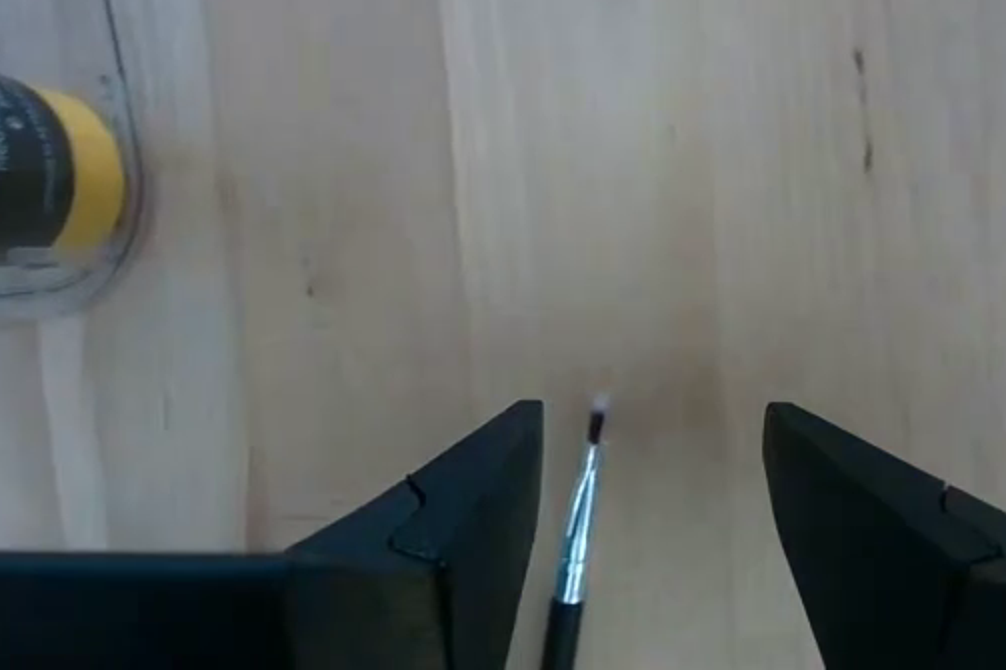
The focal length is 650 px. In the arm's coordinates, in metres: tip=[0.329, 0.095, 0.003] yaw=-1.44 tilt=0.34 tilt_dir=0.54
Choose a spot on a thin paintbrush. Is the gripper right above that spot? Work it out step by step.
Thin paintbrush: at (581, 521)
Going straight down, the gripper lands at: (655, 417)
Gap right in the picture: about -0.014 m
Gap up in the picture: about -0.020 m
Picture right, in the arm's axes = (cos(yaw), sin(yaw)) = (cos(-1.44), sin(-1.44)) = (0.130, -0.991)
Picture up, in the arm's axes = (-sin(yaw), cos(yaw)) = (0.991, 0.130)
Move = gap right * picture right + gap up * picture up = -0.014 * (0.130, -0.991) + (-0.020) * (0.991, 0.130) = (-0.022, 0.011) m
New position = tip + move = (0.329, 0.095) + (-0.022, 0.011) = (0.307, 0.106) m
Distance to move = sqrt((-0.022)^2 + 0.011^2) = 0.025 m
Lined up (within 0.02 m)? 0.025 >= 0.02, so no
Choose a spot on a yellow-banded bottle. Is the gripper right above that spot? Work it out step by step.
Yellow-banded bottle: at (29, 167)
Going straight down, the gripper lands at: (655, 417)
Gap right in the picture: about -0.101 m
Gap up in the picture: about 0.045 m
Picture right, in the arm's axes = (cos(yaw), sin(yaw)) = (cos(-1.44), sin(-1.44)) = (0.130, -0.991)
Picture up, in the arm's axes = (-sin(yaw), cos(yaw)) = (0.991, 0.130)
Move = gap right * picture right + gap up * picture up = -0.101 * (0.130, -0.991) + 0.045 * (0.991, 0.130) = (0.031, 0.106) m
New position = tip + move = (0.329, 0.095) + (0.031, 0.106) = (0.360, 0.201) m
Distance to move = sqrt(0.031^2 + 0.106^2) = 0.110 m
Lined up (within 0.02 m)? 0.110 >= 0.02, so no
